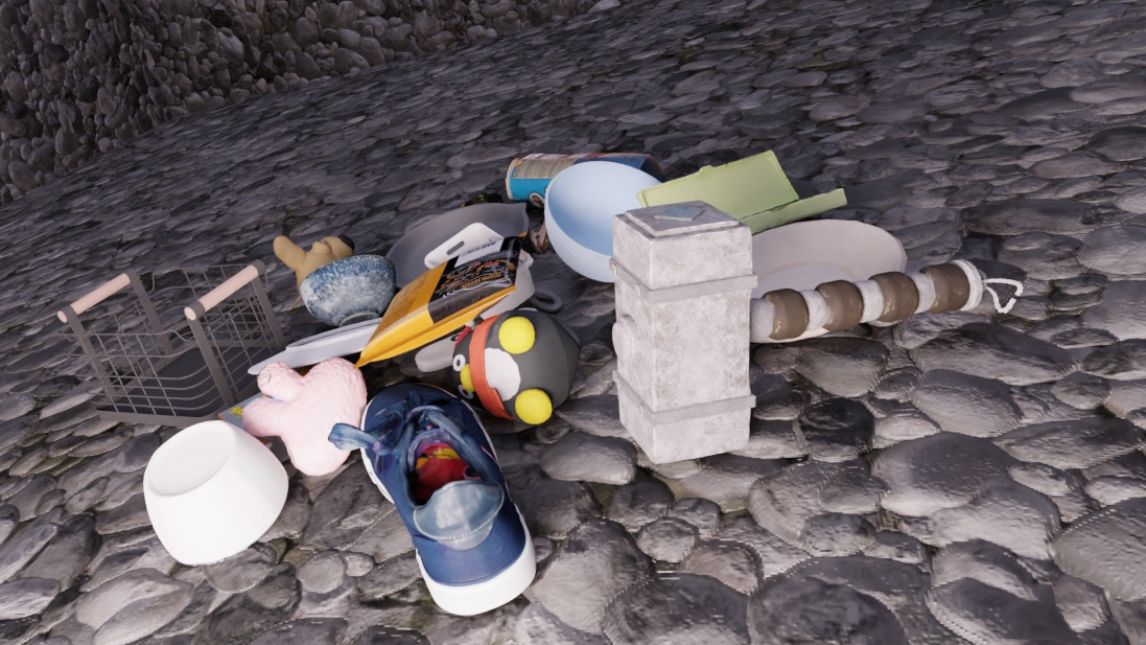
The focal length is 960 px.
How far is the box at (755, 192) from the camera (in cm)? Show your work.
Opposite edges: (639, 194), (846, 203)
Actual span across the view ~ 21.5 cm
Apparent span = sqrt((846 - 639)**2 + (203 - 194)**2) = 207 px
Distance from the camera = focal length * actual span / apparent span = 960 * 21.5 / 207 = 99.7 cm
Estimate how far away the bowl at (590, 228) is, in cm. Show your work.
Opposite edges: (628, 165), (577, 273)
Actual span across the view ~ 12.9 cm
Apparent span = sqrt((628 - 577)**2 + (273 - 165)**2) = 119 px
Distance from the camera = focal length * actual span / apparent span = 960 * 12.9 / 119 = 104.1 cm
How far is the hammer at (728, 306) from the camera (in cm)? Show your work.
Opposite edges: (615, 291), (1022, 291)
Actual span across the view ~ 30.3 cm
Apparent span = 1022 - 615 = 407 px
Distance from the camera = focal length * actual span / apparent span = 960 * 30.3 / 407 = 71.5 cm
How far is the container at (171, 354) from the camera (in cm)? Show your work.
Opposite edges: (59, 320), (277, 320)
Actual span across the view ~ 24.8 cm
Apparent span = 277 - 59 = 218 px
Distance from the camera = focal length * actual span / apparent span = 960 * 24.8 / 218 = 109.2 cm
